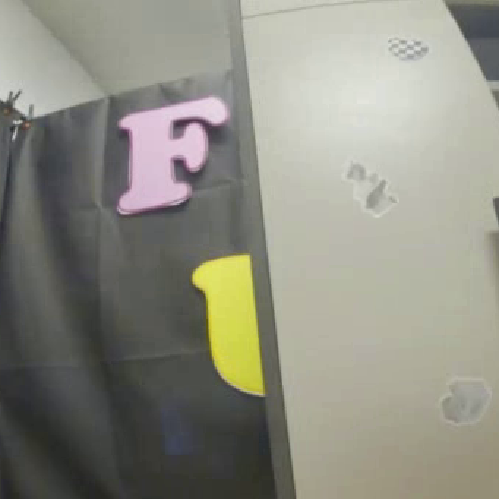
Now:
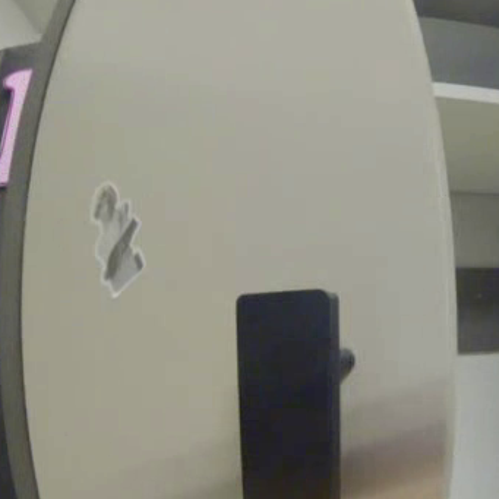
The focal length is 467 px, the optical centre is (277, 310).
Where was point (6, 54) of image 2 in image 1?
[112, 101]
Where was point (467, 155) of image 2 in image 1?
out of view
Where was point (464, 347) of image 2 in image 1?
out of view
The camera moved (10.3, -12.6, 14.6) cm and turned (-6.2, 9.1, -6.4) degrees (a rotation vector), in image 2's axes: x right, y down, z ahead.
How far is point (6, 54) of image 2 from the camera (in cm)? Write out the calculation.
In image 1: (112, 101)
Lens distortion: too large to triangulate
Depth by eye ~ 80.1 cm
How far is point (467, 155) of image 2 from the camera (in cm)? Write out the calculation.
In image 1: out of view, so can't triangulate
Depth by eye ~ 44.9 cm
